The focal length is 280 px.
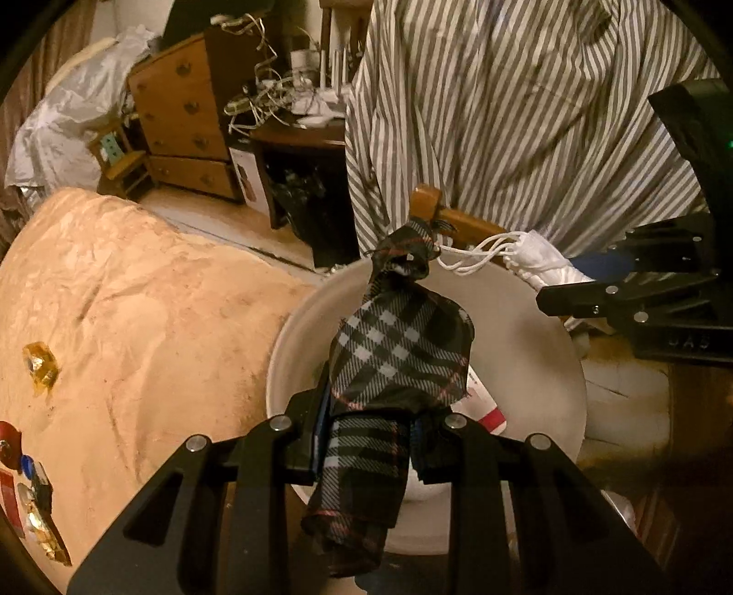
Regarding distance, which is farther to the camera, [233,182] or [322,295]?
[233,182]

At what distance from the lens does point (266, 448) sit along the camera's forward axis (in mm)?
65

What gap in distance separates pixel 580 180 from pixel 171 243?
0.782m

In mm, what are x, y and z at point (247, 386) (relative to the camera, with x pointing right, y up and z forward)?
(-102, -69, 210)

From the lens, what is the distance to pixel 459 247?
36.3 cm

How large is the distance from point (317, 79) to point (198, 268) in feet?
2.908

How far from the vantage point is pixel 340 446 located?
75 millimetres

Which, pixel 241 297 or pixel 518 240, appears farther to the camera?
pixel 241 297

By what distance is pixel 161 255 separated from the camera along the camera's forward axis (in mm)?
273

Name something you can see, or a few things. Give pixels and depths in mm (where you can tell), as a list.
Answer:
- white bucket (541, 321)
- black plaid wrapper (399, 353): 91 mm
- gold wrapper (41, 369)
- white bag (545, 261): 141 mm
- dresser (183, 115): 814 mm
- tan cover (138, 321): 222 mm

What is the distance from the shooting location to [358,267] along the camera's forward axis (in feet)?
0.782

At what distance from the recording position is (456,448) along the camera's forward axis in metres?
0.071

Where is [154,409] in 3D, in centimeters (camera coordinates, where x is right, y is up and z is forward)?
(-19.1, -9.4, 18.1)

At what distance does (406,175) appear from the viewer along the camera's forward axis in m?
0.593

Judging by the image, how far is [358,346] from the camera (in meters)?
0.094

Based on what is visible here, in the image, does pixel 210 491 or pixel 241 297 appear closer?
pixel 210 491

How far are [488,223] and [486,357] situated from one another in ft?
0.559

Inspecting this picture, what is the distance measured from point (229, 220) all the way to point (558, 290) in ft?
4.153
